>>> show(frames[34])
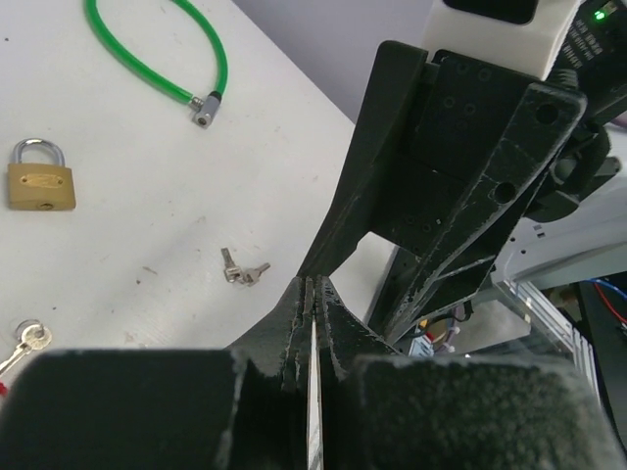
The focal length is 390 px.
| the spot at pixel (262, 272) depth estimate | 17.5 inches |
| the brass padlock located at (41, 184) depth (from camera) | 13.0 inches |
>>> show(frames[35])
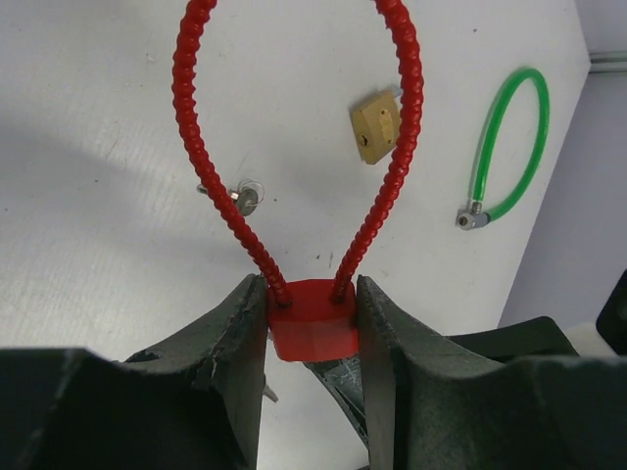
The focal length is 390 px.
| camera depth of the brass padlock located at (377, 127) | 12.0 inches |
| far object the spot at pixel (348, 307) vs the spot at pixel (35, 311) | the spot at pixel (35, 311) |
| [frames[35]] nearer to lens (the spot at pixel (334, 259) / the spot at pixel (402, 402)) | the spot at pixel (402, 402) |
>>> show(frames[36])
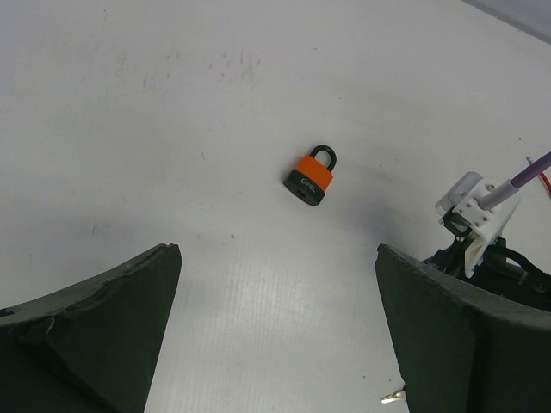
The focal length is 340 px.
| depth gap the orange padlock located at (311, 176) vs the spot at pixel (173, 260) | 8.9 inches |
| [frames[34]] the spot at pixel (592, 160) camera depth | 10.2 inches |
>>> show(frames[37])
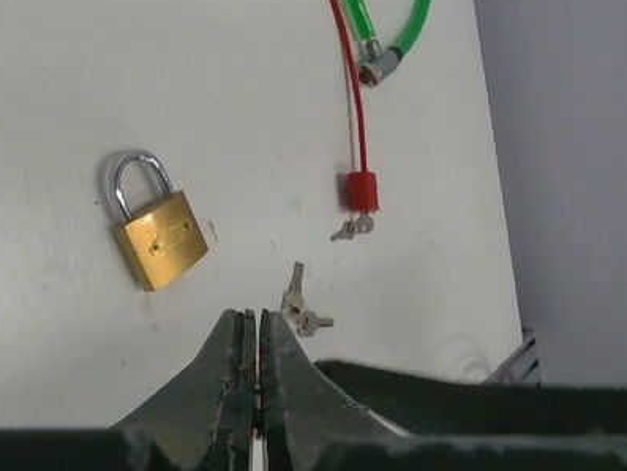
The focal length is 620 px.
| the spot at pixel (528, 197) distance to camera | 31.0 inches |
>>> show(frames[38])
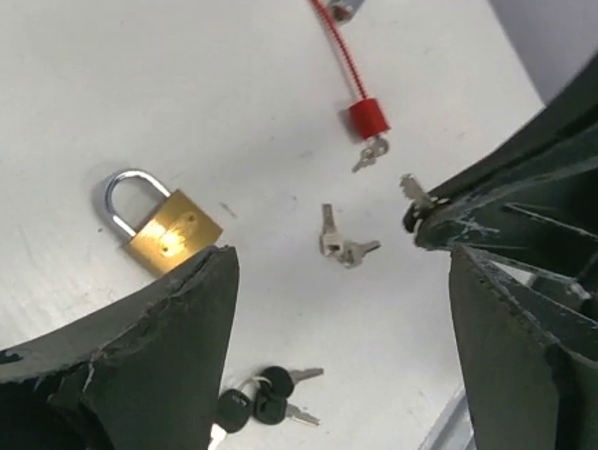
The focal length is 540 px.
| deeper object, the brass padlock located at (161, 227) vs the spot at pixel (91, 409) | the brass padlock located at (161, 227) |
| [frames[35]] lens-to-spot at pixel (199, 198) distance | 9.2 inches |
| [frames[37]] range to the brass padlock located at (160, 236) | 12.8 inches |
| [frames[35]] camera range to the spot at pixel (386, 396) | 3.1 inches |
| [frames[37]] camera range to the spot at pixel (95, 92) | 12.5 inches |
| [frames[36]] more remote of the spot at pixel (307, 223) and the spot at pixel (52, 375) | the spot at pixel (307, 223) |
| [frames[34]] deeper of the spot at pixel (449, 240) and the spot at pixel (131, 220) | the spot at pixel (131, 220) |
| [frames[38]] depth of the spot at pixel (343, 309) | 16.0 inches |
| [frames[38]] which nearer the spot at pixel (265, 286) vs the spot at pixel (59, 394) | the spot at pixel (59, 394) |
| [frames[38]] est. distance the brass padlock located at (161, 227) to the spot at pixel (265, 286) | 3.4 inches |
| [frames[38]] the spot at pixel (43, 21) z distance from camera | 12.8 inches |
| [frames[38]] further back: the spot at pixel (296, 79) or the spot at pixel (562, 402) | the spot at pixel (296, 79) |
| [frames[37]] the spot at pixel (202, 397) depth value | 3.5 inches |
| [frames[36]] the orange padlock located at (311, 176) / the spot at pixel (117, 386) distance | 11.8 inches |
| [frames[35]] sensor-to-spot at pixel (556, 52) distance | 21.8 inches |
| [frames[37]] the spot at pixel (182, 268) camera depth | 13.2 inches |
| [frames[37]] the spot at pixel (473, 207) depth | 27.3 inches |
